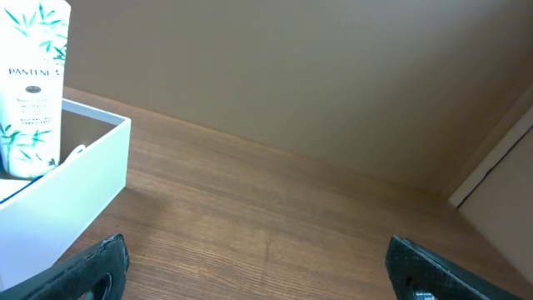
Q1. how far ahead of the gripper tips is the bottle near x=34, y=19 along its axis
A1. 0.201 m.

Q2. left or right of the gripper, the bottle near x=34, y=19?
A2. Left.

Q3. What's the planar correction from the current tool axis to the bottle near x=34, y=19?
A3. Left: 0.213 m, then up: 0.077 m.

